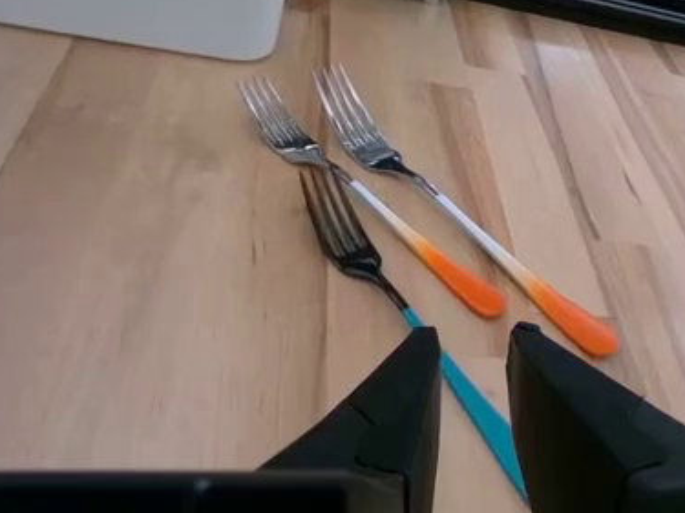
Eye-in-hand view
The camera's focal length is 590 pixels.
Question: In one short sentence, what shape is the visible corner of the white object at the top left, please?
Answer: The corner is rounded.

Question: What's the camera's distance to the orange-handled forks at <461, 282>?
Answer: about 26.5 centimeters

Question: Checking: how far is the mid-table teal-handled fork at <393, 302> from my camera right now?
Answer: about 25.5 centimeters

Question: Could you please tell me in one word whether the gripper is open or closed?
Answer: Open

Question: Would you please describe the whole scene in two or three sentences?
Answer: Three forks lie on a light wooden surface, two with white-and-orange handles and one with a teal handle. A black gripper is at the bottom of the photo, near the teal-handled fork. Part of a white object is at the top left, and part of a dark object is at the top right.

